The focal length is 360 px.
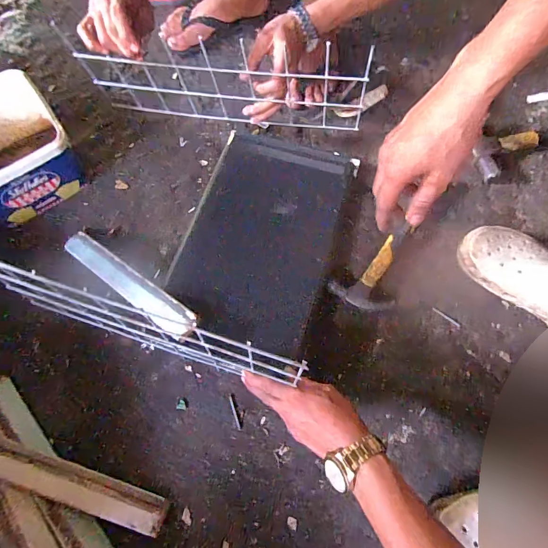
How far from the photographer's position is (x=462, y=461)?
45.3 cm

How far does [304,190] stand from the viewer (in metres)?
0.62

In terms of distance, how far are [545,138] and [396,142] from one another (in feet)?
1.62

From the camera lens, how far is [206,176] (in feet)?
2.18

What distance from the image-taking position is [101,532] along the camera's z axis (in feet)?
1.34

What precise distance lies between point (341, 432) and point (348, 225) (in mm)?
331

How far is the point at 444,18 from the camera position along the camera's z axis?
29.78 inches

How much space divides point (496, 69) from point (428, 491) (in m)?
0.45

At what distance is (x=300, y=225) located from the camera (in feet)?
1.98

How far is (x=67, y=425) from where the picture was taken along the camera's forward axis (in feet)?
1.66

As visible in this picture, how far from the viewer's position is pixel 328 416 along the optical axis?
0.41 metres

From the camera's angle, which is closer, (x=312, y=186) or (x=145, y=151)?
(x=312, y=186)

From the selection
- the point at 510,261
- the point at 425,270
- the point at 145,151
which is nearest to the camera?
the point at 510,261

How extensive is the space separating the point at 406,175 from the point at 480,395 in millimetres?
332

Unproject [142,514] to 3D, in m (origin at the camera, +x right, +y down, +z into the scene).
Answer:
(-0.158, 0.288, 0.432)

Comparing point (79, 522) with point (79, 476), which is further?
point (79, 476)

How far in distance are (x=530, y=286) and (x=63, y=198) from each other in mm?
748

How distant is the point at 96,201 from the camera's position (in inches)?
25.22

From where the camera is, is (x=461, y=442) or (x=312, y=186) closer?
(x=461, y=442)

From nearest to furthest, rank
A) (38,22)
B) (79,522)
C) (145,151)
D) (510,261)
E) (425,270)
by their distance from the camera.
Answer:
(79,522) < (510,261) < (425,270) < (145,151) < (38,22)

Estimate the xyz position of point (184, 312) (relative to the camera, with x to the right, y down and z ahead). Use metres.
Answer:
(-0.121, 0.053, 0.487)

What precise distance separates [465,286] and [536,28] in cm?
37.2

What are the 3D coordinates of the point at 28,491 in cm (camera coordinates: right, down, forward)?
(-29.4, 25.9, 43.0)
